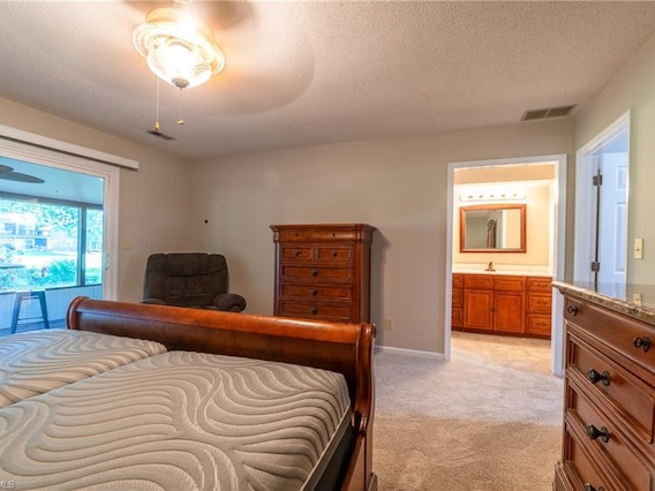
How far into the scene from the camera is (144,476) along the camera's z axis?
0.63 m

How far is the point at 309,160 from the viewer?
375cm

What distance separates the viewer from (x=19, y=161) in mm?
2797

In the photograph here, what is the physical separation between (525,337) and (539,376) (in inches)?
52.3

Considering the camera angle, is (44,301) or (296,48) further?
(44,301)

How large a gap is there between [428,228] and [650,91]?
1.87 m

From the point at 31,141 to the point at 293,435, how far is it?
137 inches

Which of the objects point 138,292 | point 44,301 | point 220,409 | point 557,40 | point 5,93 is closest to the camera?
point 220,409

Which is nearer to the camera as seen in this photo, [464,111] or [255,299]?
[464,111]

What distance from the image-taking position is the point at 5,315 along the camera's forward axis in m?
2.80

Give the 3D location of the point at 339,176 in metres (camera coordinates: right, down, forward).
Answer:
(0.15, -0.80, 3.63)

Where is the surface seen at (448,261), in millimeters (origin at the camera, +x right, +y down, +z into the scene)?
(1244, 160, 3167)

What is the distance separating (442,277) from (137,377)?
2806mm

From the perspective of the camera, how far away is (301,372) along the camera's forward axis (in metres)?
1.16

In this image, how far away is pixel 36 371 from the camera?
1.14 metres

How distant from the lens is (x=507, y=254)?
4.50 meters

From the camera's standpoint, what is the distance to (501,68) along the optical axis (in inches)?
80.1

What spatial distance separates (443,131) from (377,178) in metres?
0.81

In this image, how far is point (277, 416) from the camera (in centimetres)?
86

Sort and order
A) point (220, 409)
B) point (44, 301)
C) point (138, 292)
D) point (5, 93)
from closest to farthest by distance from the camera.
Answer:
point (220, 409)
point (5, 93)
point (44, 301)
point (138, 292)

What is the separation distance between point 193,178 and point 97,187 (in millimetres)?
1224

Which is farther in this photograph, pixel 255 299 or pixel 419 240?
pixel 255 299

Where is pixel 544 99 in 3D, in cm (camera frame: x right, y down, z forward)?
(174, -117, 244)
